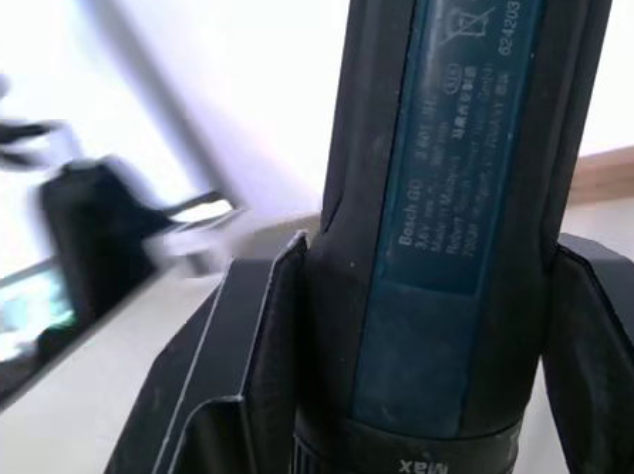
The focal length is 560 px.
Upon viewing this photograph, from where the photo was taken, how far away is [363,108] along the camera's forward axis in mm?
68

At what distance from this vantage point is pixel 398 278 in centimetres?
7.0

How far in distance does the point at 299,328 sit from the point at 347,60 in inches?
1.49

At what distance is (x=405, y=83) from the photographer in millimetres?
65

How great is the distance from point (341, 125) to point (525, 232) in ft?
0.089

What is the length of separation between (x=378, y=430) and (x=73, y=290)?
87.2cm

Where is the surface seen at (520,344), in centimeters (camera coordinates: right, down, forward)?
(2.8, 1.5, 7.4)

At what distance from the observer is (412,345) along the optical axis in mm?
72

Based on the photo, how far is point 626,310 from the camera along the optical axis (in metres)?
0.062

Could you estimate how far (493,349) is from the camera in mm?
72

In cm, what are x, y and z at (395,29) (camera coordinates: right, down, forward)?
(0.9, -2.5, 6.5)

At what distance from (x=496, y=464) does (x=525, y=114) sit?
2.00 inches

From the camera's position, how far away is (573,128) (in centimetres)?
6.6

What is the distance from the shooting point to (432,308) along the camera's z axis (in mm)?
71

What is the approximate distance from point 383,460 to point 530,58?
0.057 m

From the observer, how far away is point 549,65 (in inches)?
2.44

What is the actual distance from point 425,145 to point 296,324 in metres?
0.032

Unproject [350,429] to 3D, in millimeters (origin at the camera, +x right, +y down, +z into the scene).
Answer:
(5, 27, 79)
